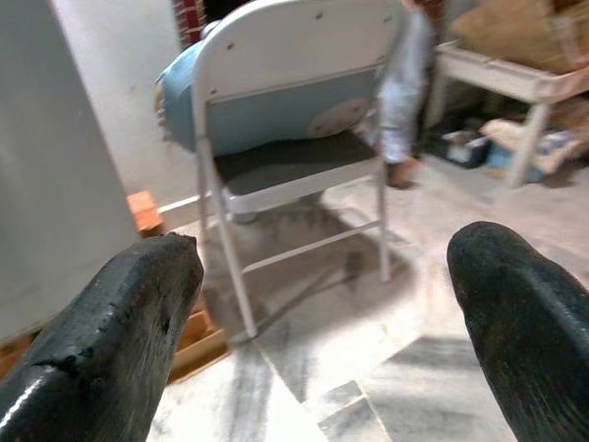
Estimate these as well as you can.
Query: Give me the difference in range between the point at [368, 411] and the point at [89, 125], the first being farther. I need it in mm.
Result: 159 millimeters
Query: Does the folding chair at [291, 117] lie beyond 1000 millimeters of the camera?
Result: no
Query: hey which is further back, the point at [479, 436] or the point at [330, 11]
Result: the point at [479, 436]
Query: Find out if the point at [224, 348] is farther than 2000 millimeters from the camera
Result: no
Query: Depth estimate for the point at [171, 17], please. I need it in mm.
Result: 1005 millimeters
Query: Judging from the image, how far is the point at [227, 182] from the point at [89, 125] in mm?
Result: 274 millimeters
